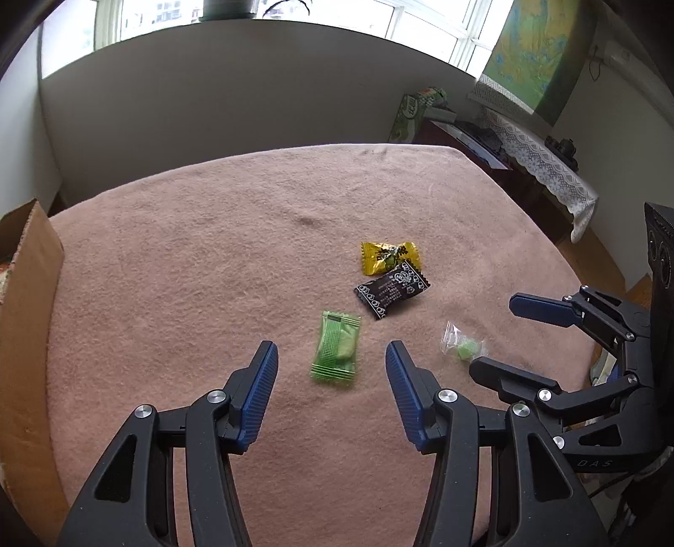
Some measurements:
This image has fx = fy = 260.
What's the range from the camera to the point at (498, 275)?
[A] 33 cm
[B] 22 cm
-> [B] 22 cm
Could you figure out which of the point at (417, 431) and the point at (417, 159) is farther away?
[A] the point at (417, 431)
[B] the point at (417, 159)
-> [B] the point at (417, 159)
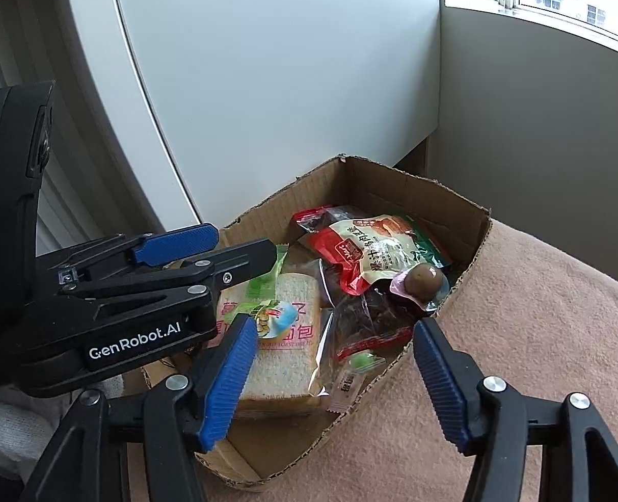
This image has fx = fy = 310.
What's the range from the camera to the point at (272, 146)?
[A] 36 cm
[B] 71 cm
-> [A] 36 cm
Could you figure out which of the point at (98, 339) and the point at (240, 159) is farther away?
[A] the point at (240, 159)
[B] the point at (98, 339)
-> [A] the point at (240, 159)
